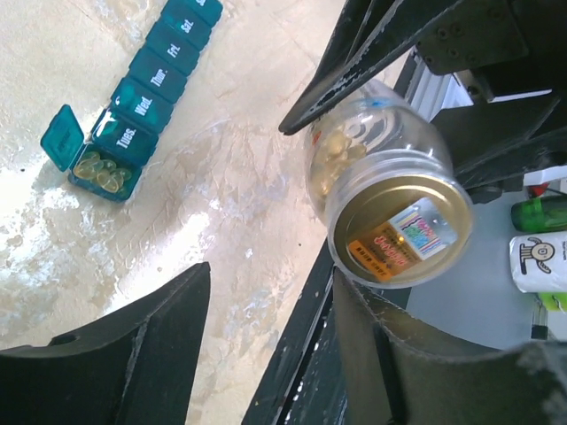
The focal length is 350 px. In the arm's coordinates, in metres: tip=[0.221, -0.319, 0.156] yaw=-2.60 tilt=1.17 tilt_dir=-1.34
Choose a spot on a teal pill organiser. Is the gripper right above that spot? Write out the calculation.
Teal pill organiser: at (112, 172)
Spot straight below the gripper: (270, 272)
Error right in the image ≈ -0.048 m
Error up in the image ≈ 0.072 m
Image right, in the arm's axes = (cos(yaw), sin(yaw)) = (cos(-2.60), sin(-2.60)) = (-0.857, -0.516)
Image up, in the arm's axes = (-sin(yaw), cos(yaw)) = (0.516, -0.857)
Move = error right × image right + error up × image up = -0.048 × (-0.857, -0.516) + 0.072 × (0.516, -0.857) = (0.078, -0.037) m
Goal = tip + move = (0.221, -0.319) + (0.078, -0.037) = (0.299, -0.356) m
Length of the move = √(0.078² + (-0.037)²) = 0.086 m
Lined up (within 0.02 m)? 0.086 ≥ 0.02, so no
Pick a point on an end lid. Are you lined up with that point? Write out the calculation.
End lid: at (64, 137)
Spot straight below the gripper: (270, 272)
Error right in the image ≈ -0.079 m
Error up in the image ≈ 0.078 m
Image right, in the arm's axes = (cos(yaw), sin(yaw)) = (cos(-2.60), sin(-2.60)) = (-0.857, -0.516)
Image up, in the arm's axes = (-sin(yaw), cos(yaw)) = (0.516, -0.857)
Move = error right × image right + error up × image up = -0.079 × (-0.857, -0.516) + 0.078 × (0.516, -0.857) = (0.108, -0.026) m
Goal = tip + move = (0.221, -0.319) + (0.108, -0.026) = (0.329, -0.345) m
Length of the move = √(0.108² + (-0.026)²) = 0.111 m
Lined up (within 0.02 m)? 0.111 ≥ 0.02, so no
